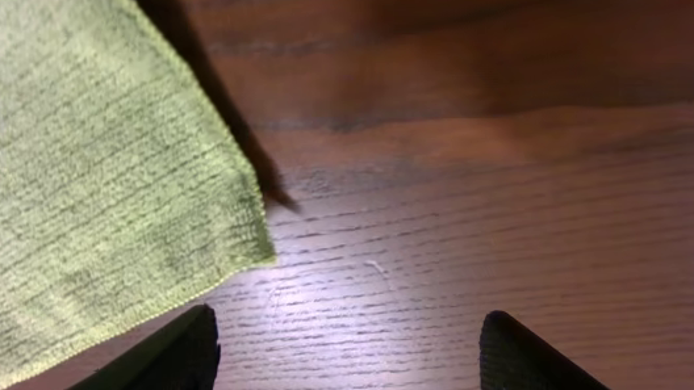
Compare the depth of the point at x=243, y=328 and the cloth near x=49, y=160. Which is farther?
point at x=243, y=328

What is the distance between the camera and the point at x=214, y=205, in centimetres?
14.2

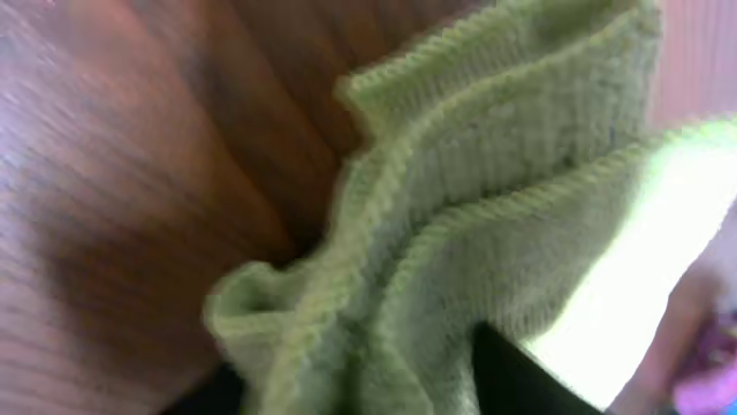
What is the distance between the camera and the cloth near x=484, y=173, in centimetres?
7.6

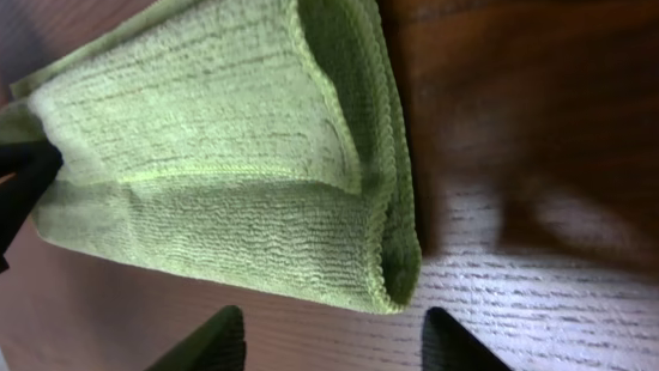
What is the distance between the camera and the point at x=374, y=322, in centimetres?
14.2

